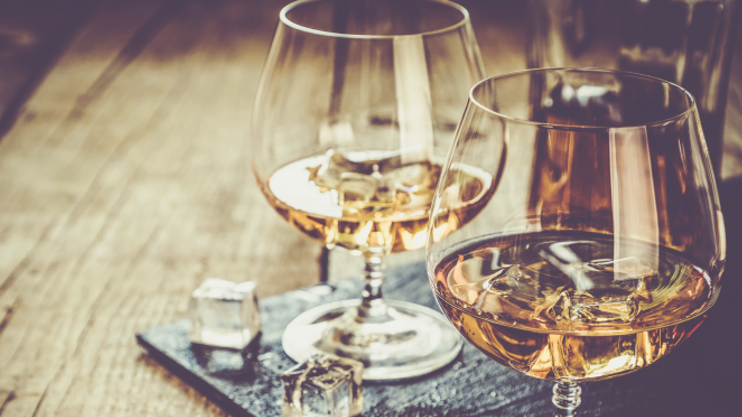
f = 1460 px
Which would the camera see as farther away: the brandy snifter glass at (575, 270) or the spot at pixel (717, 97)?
The spot at pixel (717, 97).
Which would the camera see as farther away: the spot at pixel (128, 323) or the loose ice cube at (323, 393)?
The spot at pixel (128, 323).
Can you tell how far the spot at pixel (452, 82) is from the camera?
About 0.530 m.
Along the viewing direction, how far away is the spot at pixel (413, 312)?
About 0.576 m.
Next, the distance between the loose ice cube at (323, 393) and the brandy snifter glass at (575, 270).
About 0.091 m.
